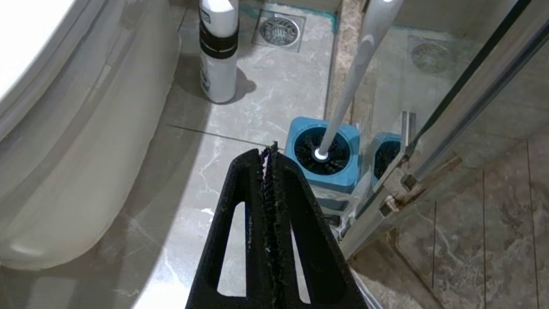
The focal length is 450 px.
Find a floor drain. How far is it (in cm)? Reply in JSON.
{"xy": [280, 31], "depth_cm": 86.7}
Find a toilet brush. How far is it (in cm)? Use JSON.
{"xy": [322, 142], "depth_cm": 55.5}
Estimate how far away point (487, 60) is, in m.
0.283
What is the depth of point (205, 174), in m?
0.745
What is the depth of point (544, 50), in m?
0.248
